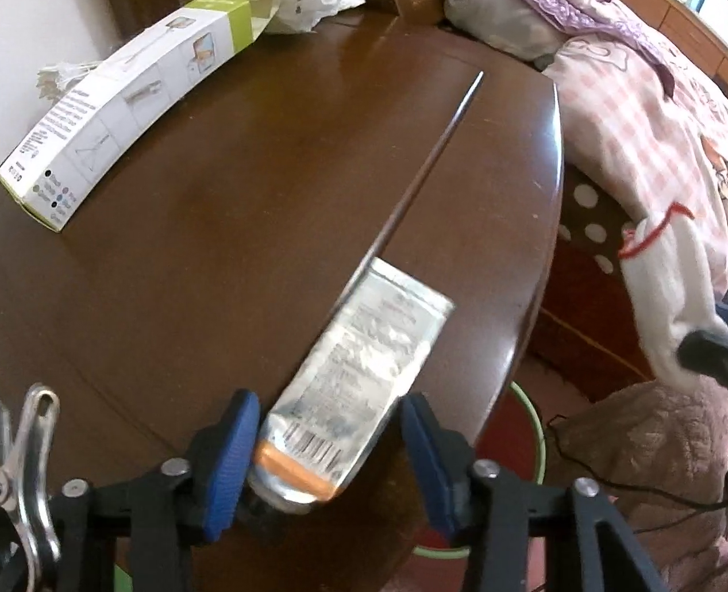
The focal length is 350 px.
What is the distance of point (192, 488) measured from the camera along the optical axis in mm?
67

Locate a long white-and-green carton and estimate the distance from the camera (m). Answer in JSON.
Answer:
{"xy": [134, 88], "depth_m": 0.140}

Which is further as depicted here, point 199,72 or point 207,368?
point 199,72

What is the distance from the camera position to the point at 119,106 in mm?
138

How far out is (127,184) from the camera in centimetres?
15.8

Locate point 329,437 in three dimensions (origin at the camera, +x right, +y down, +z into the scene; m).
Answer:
(-0.011, 0.048, 0.112)

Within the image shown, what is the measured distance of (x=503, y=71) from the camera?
0.801 feet

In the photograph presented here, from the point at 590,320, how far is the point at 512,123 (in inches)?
15.71

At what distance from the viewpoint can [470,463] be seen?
8.0 centimetres

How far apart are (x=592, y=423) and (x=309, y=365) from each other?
47.6 centimetres

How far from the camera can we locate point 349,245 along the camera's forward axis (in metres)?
0.15

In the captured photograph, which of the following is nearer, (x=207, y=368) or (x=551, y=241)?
(x=207, y=368)

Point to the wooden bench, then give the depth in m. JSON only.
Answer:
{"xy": [226, 261], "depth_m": 0.145}

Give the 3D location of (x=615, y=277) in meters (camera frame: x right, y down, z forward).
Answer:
(0.335, -0.028, 0.380)

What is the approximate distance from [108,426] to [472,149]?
23.5 cm

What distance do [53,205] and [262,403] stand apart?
15.7cm

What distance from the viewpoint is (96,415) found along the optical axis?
0.364 feet

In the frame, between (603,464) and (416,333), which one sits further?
(603,464)

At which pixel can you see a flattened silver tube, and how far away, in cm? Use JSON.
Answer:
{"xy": [358, 370], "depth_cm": 12.6}

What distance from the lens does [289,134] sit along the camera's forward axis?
18.1 cm
